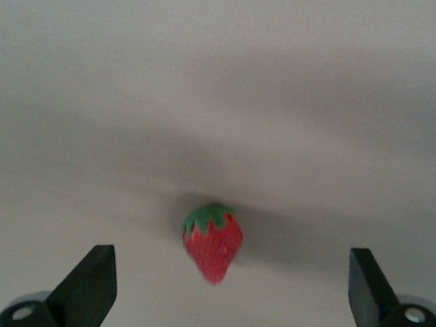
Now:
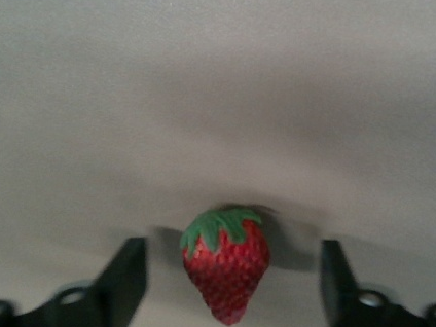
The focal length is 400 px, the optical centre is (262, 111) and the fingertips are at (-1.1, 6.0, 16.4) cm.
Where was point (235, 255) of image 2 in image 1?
[218, 238]
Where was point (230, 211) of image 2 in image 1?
[216, 206]
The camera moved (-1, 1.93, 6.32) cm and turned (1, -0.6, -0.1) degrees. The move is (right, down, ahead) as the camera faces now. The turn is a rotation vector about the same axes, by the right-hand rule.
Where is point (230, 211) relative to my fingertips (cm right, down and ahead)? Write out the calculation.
Same point in image 1: (216, 206)
Lens distortion: small
Without the rotation = (216, 206) rotated by (-1, 0.6, 0.1) degrees = (220, 213)
Parallax in x = 220 - 230 = -10 px
Pixels from centre = 220 - 262 = -42 px
Depth = (focal length * move right - pixels from centre * move ahead) / parallax = (400 * (-1) - (-42) * 6.32) / (-10) = (-400 - (-265.44)) / (-10) = -134.56 / (-10) = 13.5 cm
Right of the camera = (x - centre x) * depth / focal length = (230 - 262) * 13.5 / 400 = -1.1 cm
Down from the camera = (y - centre y) * depth / focal length = (211 - 111) * 13.5 / 400 = 3.4 cm
From the fingertips = (right, down, depth) - fingertips = (-1.1, 3.4, 13.5) - (-1.1, 6.0, 16.4) = (0.0, -2.6, -2.9) cm
Is that point where the fingertips would close? no
